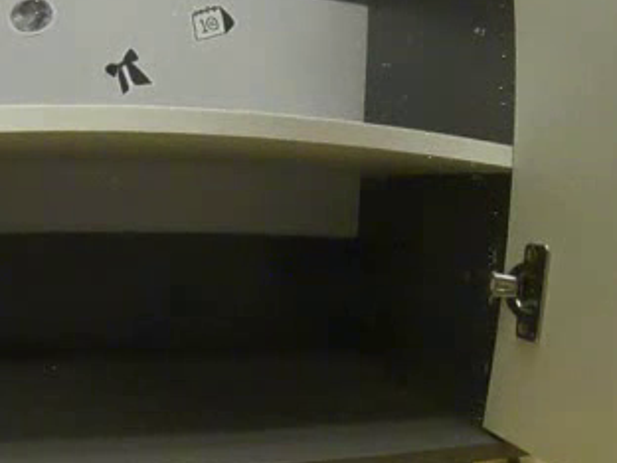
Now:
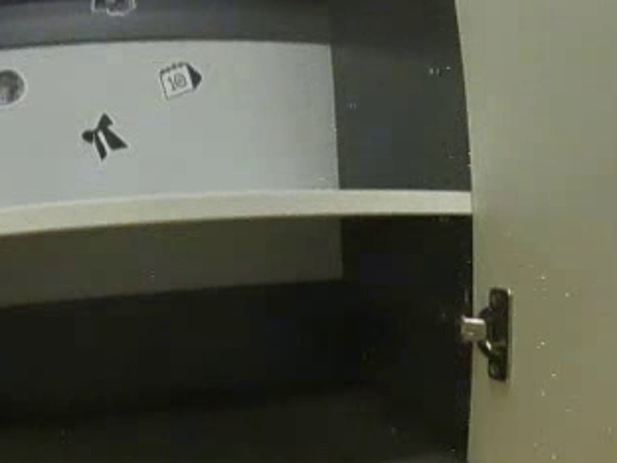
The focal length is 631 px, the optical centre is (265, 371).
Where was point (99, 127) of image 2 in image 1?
[124, 61]
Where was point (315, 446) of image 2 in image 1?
[320, 400]
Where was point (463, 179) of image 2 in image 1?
[505, 133]
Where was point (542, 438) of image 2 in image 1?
[570, 401]
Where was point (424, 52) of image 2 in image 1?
[467, 15]
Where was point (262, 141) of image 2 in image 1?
[288, 90]
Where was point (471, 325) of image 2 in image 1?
[502, 281]
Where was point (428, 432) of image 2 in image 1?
[439, 397]
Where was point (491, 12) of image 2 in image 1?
out of view
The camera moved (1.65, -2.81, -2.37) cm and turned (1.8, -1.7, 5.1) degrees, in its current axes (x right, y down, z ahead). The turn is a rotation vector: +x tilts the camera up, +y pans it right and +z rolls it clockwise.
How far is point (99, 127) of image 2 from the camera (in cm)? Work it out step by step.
In image 1: (124, 61)
Lens distortion: too large to triangulate
Depth by eye ≈ 51.9 cm
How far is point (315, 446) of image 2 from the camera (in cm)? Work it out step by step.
In image 1: (320, 400)
Lens distortion: too large to triangulate
Depth by eye ≈ 43.5 cm
